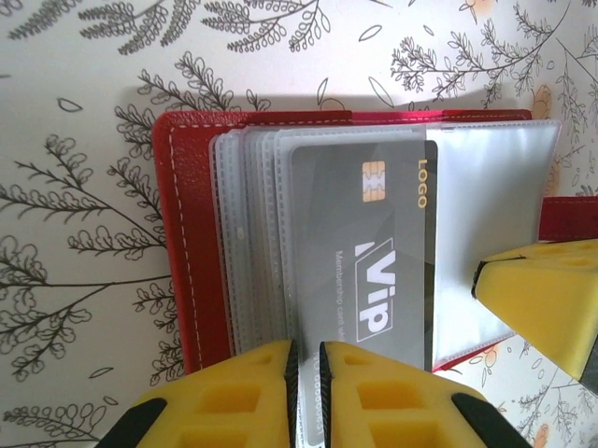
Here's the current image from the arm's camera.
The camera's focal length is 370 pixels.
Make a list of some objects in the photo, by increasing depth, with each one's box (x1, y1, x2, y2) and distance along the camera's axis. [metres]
1. red leather card holder: [153, 110, 598, 373], 0.083 m
2. grey VIP card: [290, 141, 437, 446], 0.098 m
3. red leather card holder: [539, 196, 598, 241], 0.163 m

